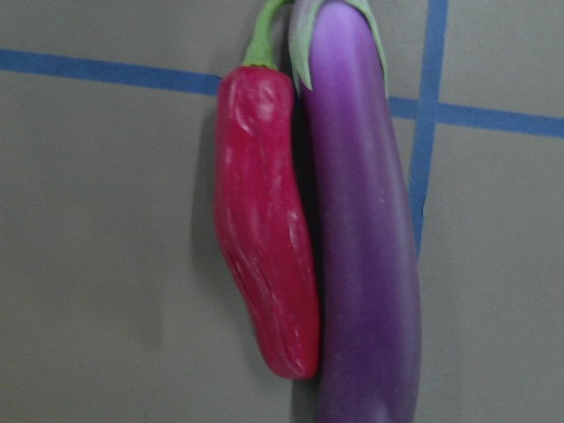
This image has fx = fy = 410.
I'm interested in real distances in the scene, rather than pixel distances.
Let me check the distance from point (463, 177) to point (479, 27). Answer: 7.4cm
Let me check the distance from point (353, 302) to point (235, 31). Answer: 13.8cm
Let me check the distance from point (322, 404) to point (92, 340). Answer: 11.4cm
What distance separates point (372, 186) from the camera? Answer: 16.1cm
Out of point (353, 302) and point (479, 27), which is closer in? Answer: point (353, 302)
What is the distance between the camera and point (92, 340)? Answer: 19.9cm
